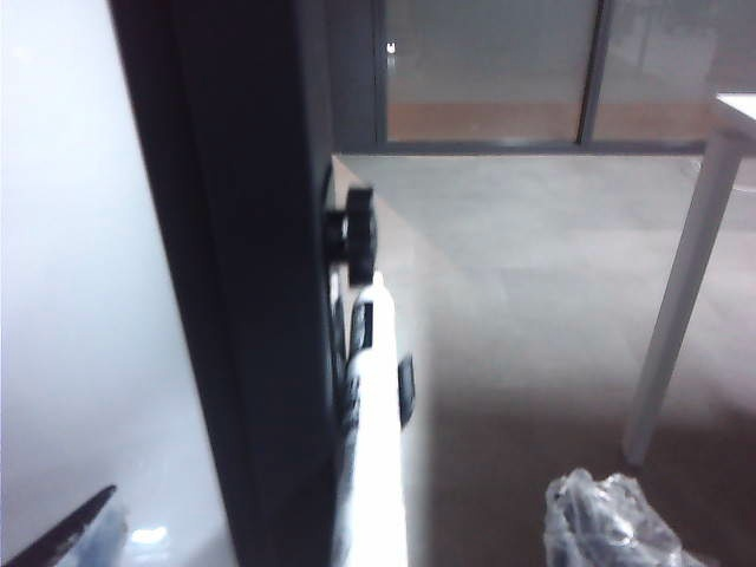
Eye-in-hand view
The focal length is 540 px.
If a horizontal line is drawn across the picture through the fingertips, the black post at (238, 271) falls above it.
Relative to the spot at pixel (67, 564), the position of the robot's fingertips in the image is higher.
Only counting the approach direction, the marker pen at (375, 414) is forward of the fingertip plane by 3 centimetres.
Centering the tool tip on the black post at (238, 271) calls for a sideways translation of 2 centimetres to the left.
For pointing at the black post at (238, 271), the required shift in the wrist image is up.
